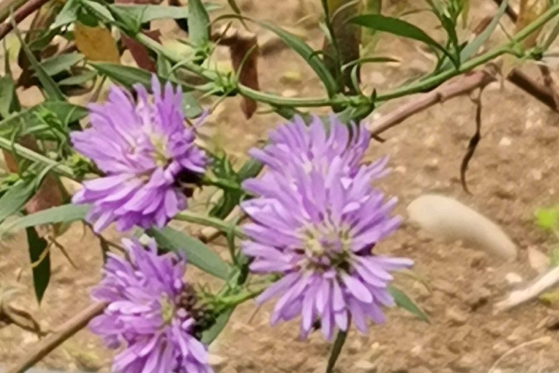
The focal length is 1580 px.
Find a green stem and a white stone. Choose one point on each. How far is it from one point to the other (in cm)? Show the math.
Green stem: at (18, 148), depth: about 30.9 cm
White stone: at (460, 225), depth: about 48.9 cm
Offset across the image: about 11.2 cm
Depth offset = 48.9 - 30.9 = 18.0 cm
Distance = sqrt(offset across the image^2 + depth offset^2) = sqrt(11.2^2 + 18.0^2) = 21.2 cm
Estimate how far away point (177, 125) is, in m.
0.271
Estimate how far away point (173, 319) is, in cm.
27.4
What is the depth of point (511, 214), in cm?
50.1
